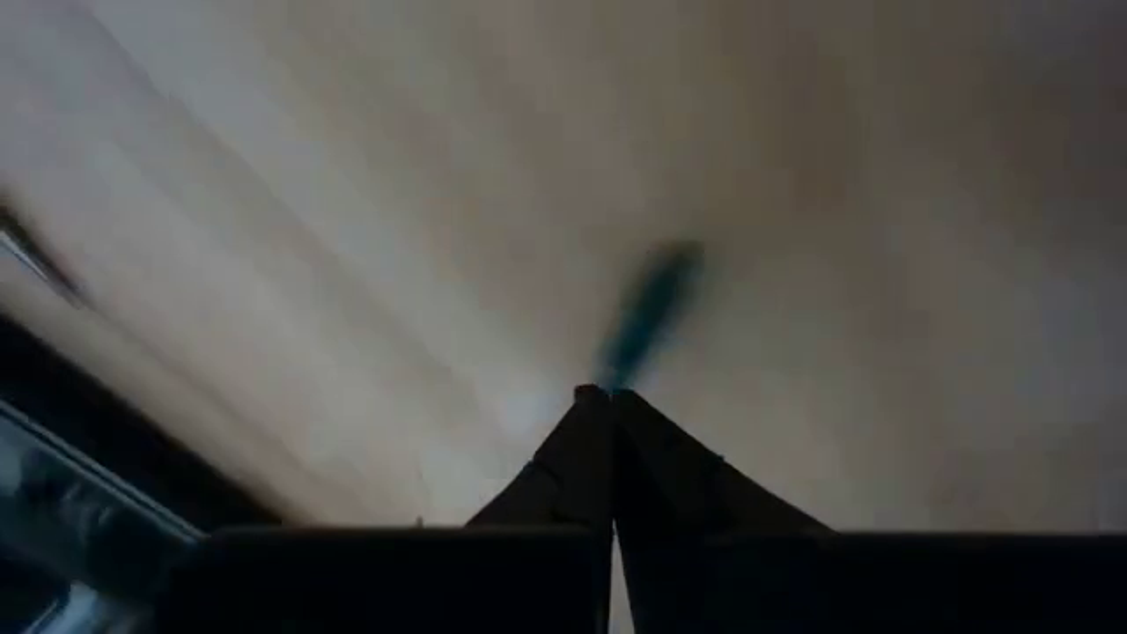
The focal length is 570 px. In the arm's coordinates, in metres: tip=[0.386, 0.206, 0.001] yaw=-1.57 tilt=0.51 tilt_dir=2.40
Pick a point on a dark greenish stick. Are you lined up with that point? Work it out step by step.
Dark greenish stick: at (643, 316)
Where the gripper would land: (634, 385)
Gap right in the picture ≈ 0.001 m
Gap up in the picture ≈ 0.019 m
Picture right, in the arm's axes = (cos(yaw), sin(yaw)) = (cos(-1.57), sin(-1.57)) = (0.001, -1.000)
Picture up, in the arm's axes = (-sin(yaw), cos(yaw)) = (1.000, 0.001)
Move = gap right × picture right + gap up × picture up = 0.001 × (0.001, -1.000) + 0.019 × (1.000, 0.001) = (0.019, -0.001) m
New position = tip + move = (0.386, 0.206) + (0.019, -0.001) = (0.405, 0.205) m
Distance to move = √(0.019² + (-0.001)²) = 0.019 m
Lined up (within 0.02 m)? 0.019 < 0.02, so yes
